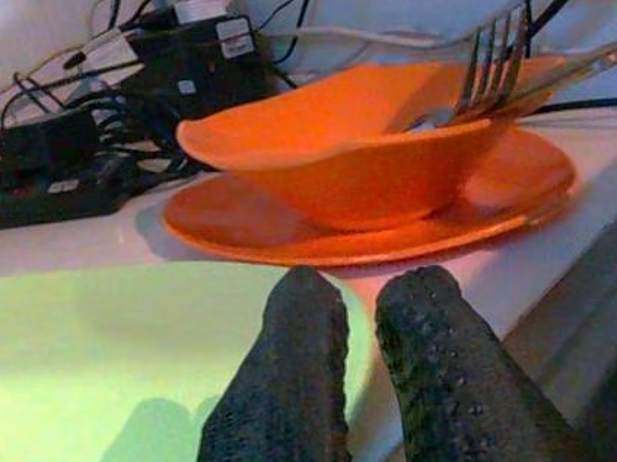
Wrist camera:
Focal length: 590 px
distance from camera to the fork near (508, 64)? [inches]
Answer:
About 9.1 in.
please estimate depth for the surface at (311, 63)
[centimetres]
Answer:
About 57.6 cm.
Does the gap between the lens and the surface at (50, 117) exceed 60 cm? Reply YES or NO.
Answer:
NO.
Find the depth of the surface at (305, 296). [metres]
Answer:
About 0.091 m.
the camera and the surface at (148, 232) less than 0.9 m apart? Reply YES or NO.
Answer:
YES.
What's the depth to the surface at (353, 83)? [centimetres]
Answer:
About 37.8 cm.
